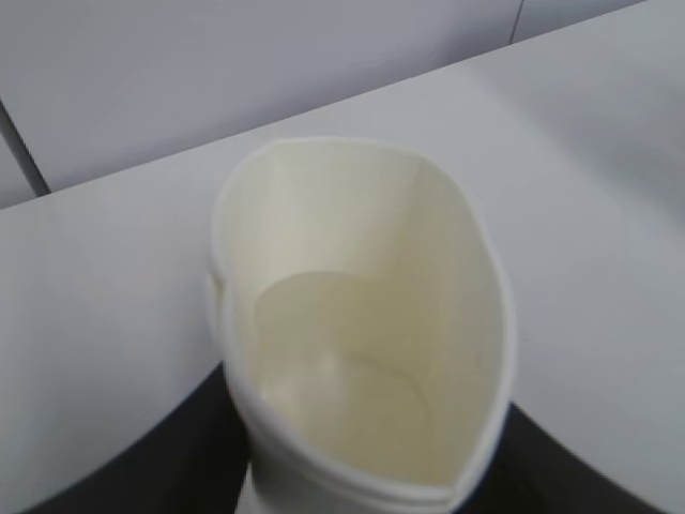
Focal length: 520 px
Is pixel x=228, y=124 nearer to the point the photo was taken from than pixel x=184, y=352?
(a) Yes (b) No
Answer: b
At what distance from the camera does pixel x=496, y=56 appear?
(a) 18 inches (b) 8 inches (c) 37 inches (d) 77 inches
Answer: a
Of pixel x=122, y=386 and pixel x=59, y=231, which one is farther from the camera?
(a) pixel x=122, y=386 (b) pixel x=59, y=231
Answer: b
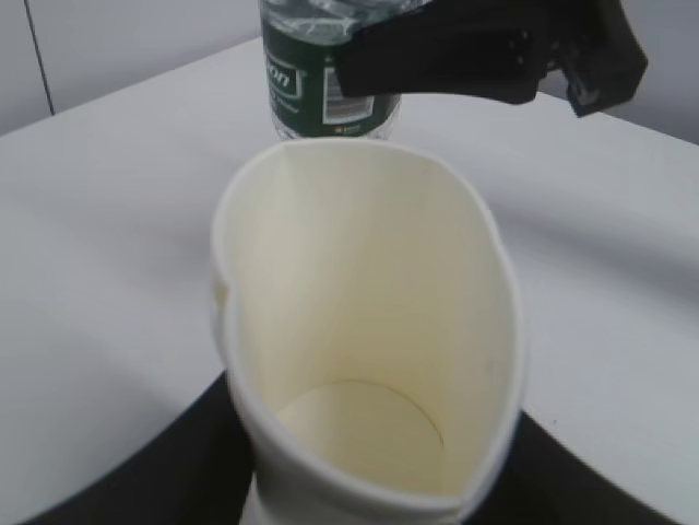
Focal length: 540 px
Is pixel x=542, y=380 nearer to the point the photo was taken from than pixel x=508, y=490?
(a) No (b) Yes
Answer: a
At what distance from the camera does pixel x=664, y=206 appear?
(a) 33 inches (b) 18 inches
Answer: b
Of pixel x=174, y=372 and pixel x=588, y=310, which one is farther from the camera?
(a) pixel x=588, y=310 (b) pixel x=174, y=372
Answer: a
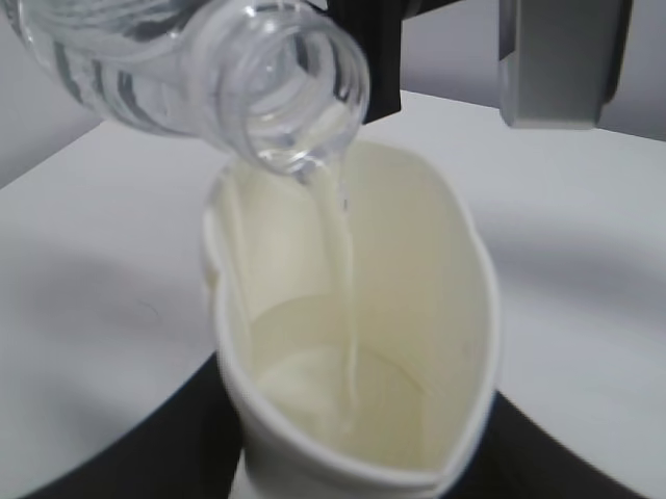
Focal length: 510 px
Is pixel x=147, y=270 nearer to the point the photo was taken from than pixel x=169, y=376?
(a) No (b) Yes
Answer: a
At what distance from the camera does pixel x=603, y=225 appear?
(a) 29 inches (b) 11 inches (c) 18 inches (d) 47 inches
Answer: c
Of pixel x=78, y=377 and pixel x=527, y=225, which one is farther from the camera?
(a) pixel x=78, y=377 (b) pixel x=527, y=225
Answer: b
